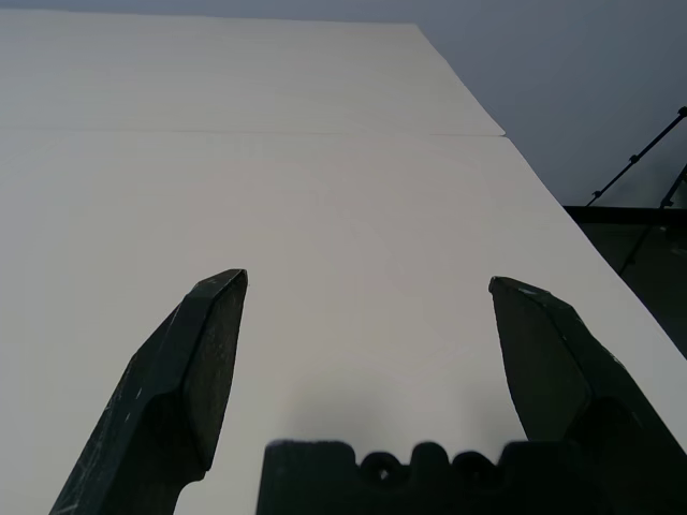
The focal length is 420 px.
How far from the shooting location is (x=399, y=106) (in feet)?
1.596

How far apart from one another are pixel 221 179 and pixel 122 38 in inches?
23.28

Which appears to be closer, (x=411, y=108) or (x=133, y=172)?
(x=133, y=172)

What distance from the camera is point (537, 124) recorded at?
4.082 feet

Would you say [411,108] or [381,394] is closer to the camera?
[381,394]

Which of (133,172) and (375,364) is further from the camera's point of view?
(133,172)

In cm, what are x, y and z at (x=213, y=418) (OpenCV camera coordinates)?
(-2.6, 3.5, 8.9)

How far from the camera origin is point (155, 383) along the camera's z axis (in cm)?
7.2

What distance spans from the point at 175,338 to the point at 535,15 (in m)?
1.255

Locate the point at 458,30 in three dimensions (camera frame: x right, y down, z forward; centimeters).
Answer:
(30.0, -55.8, 103.0)

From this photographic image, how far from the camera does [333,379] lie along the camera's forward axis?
197 millimetres

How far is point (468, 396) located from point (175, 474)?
0.144m

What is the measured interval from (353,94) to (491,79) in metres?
0.776

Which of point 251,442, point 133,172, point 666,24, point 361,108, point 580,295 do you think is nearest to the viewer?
point 251,442

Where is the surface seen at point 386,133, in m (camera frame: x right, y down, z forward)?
(0.050, -0.125, 0.427)

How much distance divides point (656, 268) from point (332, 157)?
153.7 cm

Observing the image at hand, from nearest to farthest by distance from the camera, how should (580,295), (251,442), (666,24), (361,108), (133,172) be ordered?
(251,442), (580,295), (133,172), (361,108), (666,24)

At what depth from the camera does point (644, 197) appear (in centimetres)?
152.1

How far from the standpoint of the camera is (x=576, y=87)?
1187 millimetres

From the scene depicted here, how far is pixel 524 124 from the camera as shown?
4.057 feet

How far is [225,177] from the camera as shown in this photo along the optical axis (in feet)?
1.166

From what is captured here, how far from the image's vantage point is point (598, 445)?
7.7 cm

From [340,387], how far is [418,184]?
7.97 inches
